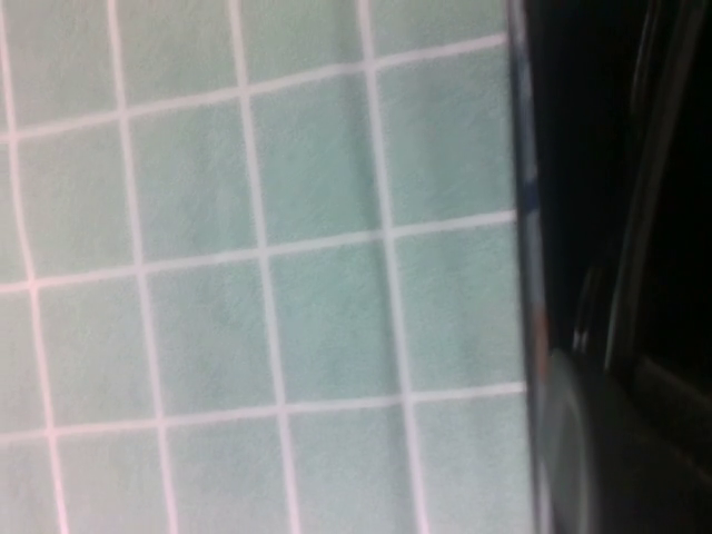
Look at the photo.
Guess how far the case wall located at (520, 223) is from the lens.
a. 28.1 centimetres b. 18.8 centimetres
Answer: b
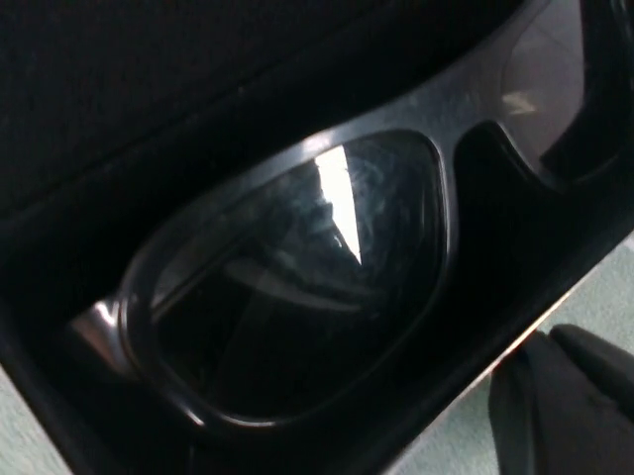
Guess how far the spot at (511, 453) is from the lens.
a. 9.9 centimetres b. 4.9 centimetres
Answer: a
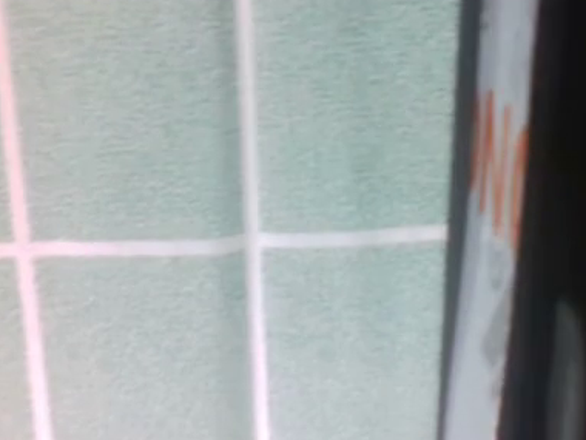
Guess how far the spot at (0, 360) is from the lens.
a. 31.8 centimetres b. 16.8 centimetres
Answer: b
